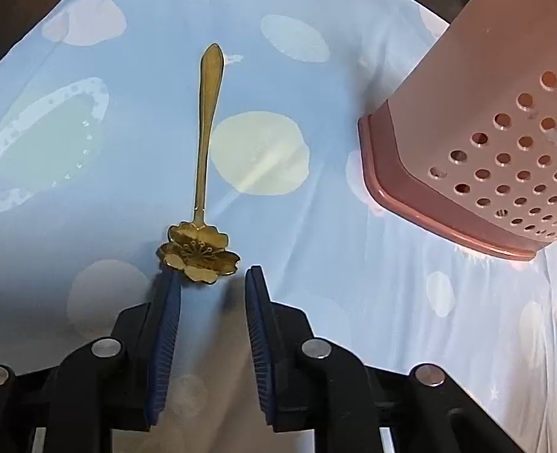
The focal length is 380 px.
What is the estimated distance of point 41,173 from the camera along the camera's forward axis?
0.12 metres

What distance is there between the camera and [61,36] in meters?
0.14

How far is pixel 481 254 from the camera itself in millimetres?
215

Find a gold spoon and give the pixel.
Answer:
[204,161]

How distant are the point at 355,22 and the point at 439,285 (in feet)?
0.65

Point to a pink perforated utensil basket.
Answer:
(541, 124)

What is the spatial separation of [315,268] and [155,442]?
0.09 m

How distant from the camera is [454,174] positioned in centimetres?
16.6

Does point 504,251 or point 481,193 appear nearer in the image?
point 481,193

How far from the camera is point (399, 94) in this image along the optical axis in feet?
0.60

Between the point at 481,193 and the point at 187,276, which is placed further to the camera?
the point at 481,193

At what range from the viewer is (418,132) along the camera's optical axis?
164mm

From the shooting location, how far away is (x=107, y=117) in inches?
5.39

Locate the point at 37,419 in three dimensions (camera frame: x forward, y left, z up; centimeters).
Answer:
(6.2, 4.9, -4.5)

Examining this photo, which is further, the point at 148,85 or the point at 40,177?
the point at 148,85

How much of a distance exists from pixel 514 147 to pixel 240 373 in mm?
147

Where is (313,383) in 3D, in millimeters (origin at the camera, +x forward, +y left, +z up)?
(78, -9, -35)

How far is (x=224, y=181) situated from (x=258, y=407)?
88mm

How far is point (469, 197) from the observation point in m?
0.18
